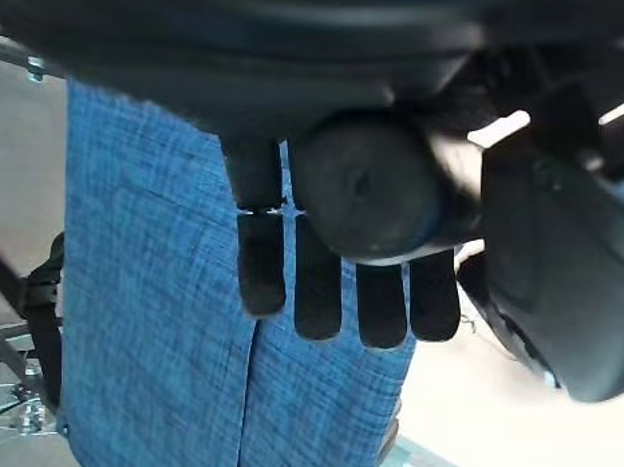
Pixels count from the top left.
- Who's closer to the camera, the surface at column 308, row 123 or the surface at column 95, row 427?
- the surface at column 308, row 123
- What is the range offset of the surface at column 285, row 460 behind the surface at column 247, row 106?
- Depth difference is 20.9 centimetres.
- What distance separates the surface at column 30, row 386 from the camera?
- I'd say 61.0 centimetres.
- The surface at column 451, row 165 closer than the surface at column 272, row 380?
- yes
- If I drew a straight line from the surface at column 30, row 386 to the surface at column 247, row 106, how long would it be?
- The distance is about 71.2 centimetres.
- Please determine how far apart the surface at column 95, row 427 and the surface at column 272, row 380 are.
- Straight line: 30.4 centimetres.
